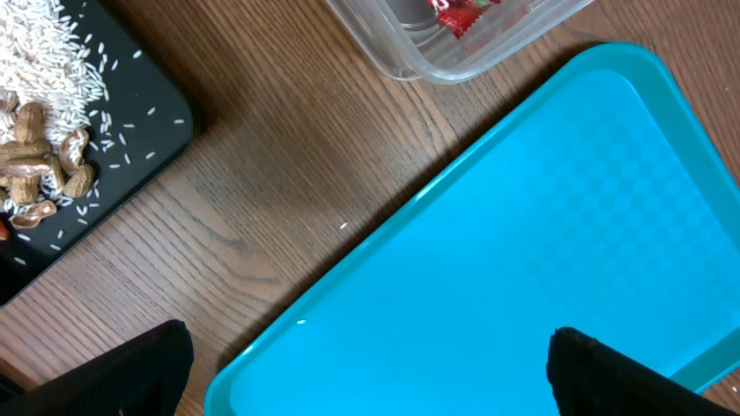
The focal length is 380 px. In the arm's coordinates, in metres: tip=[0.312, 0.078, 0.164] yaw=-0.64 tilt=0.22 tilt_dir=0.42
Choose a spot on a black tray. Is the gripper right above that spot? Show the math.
Black tray: at (142, 90)
Spot straight below the gripper: (343, 193)
Offset right in the image ≈ -0.121 m
Offset up in the image ≈ 0.067 m
Image right, in the arm's axes = (cos(yaw), sin(yaw)) = (cos(-0.64), sin(-0.64)) = (0.802, -0.597)
Image up, in the arm's axes = (-sin(yaw), cos(yaw)) = (0.597, 0.802)
Move = offset right × image right + offset up × image up = -0.121 × (0.802, -0.597) + 0.067 × (0.597, 0.802) = (-0.057, 0.126) m
New position = tip + move = (0.312, 0.078) + (-0.057, 0.126) = (0.255, 0.204) m
Length of the move = √((-0.057)² + 0.126²) = 0.138 m
Lined up (within 0.02 m)? 0.138 ≥ 0.02, so no
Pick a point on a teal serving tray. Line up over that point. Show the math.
Teal serving tray: at (571, 229)
Spot straight below the gripper: (343, 193)
Offset right in the image ≈ 0.170 m
Offset up in the image ≈ -0.028 m
Image right, in the arm's axes = (cos(yaw), sin(yaw)) = (cos(-0.64), sin(-0.64)) = (0.802, -0.597)
Image up, in the arm's axes = (-sin(yaw), cos(yaw)) = (0.597, 0.802)
Move = offset right × image right + offset up × image up = 0.170 × (0.802, -0.597) + (-0.028) × (0.597, 0.802) = (0.120, -0.124) m
New position = tip + move = (0.312, 0.078) + (0.120, -0.124) = (0.432, -0.046) m
Length of the move = √(0.120² + (-0.124)²) = 0.173 m
Lined up already (within 0.02 m)? 0.173 ≥ 0.02, so no
